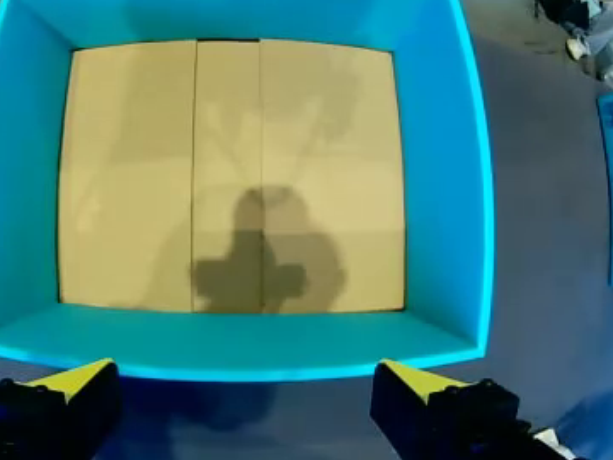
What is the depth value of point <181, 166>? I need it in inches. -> 12.7 in
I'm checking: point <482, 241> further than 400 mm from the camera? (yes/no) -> no
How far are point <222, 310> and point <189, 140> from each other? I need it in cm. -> 16.6 cm
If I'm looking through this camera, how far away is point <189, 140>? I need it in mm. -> 324 mm
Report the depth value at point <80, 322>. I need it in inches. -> 10.0 in
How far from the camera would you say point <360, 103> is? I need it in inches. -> 13.9 in
